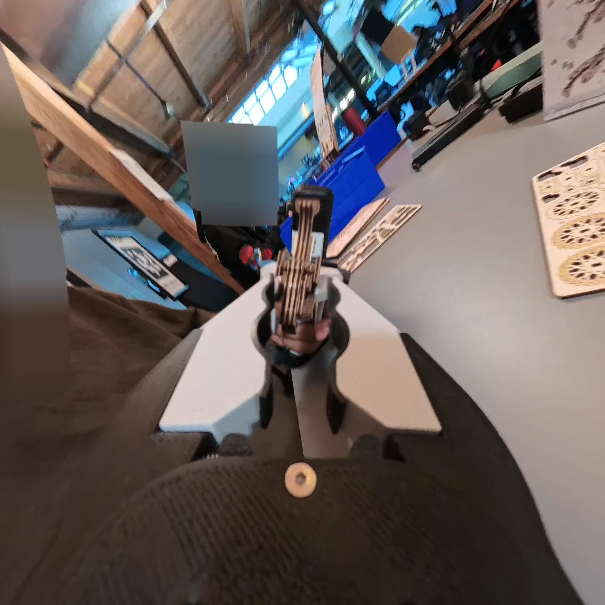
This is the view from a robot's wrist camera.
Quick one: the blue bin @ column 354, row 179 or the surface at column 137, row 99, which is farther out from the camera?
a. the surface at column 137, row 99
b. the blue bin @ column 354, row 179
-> a.
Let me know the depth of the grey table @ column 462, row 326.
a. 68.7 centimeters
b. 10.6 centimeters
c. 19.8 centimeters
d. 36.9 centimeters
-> c.
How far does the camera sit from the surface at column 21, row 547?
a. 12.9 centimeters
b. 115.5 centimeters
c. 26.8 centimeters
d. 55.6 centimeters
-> a.
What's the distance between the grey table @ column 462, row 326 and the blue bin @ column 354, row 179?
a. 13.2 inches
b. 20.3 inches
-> b.
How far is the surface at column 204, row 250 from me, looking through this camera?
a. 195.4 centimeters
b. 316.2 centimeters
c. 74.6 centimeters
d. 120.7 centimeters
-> a.
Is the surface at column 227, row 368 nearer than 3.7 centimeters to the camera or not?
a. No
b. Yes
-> a.
